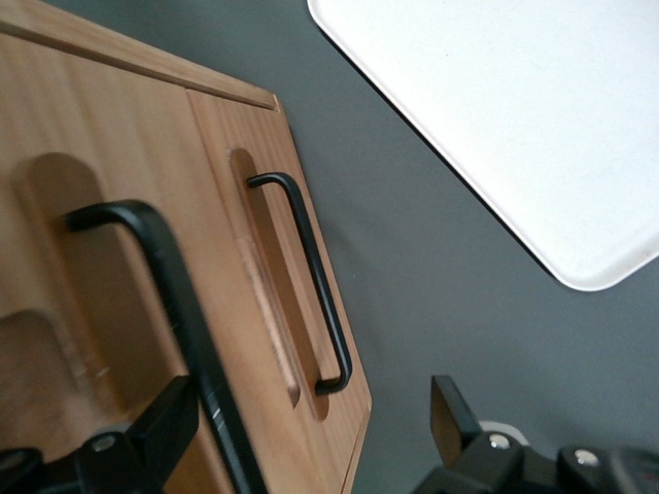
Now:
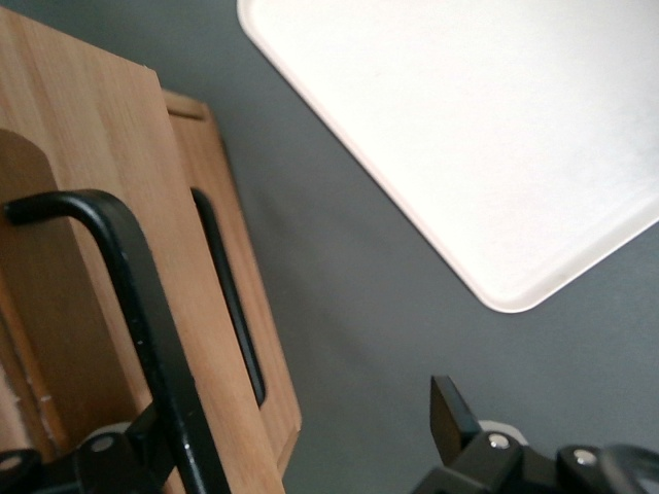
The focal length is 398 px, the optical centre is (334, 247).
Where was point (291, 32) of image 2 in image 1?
[358, 18]
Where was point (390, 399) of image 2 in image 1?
[462, 380]
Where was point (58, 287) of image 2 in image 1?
moved
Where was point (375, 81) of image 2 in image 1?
[443, 62]
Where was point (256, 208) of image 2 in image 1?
[326, 194]
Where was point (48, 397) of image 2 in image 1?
moved
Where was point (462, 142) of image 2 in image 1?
[536, 118]
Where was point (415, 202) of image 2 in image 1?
[486, 181]
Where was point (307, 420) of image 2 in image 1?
[378, 400]
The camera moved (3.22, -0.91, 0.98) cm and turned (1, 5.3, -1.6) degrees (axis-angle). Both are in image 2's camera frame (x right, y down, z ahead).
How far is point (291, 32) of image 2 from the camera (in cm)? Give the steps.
In image 1: (358, 18)
Lens distortion: small
Corrected for the turn = (358, 18) rotated by (-1, -5.3, 1.6) degrees = (327, 28)
Parallax in x = 327 - 291 = 36 px
Pixels from centre = 327 - 334 = -7 px
Depth = (focal length * move right - pixels from centre * move ahead) / parallax = (398 * 3.22 - (-7) * 0.98) / 36 = (1281.56 - (-6.86)) / 36 = 1288.42 / 36 = 35.8 cm
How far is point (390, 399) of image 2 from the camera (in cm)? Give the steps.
In image 1: (462, 380)
Lens distortion: small
Corrected for the turn = (462, 380) rotated by (-1, -5.3, 1.6) degrees = (419, 387)
Parallax in x = 419 - 390 = 29 px
Pixels from centre = 419 - 334 = 85 px
Depth = (focal length * move right - pixels from centre * move ahead) / parallax = (398 * 3.22 - 85 * 0.98) / 29 = (1281.56 - 83.3) / 29 = 1198.26 / 29 = 41.3 cm
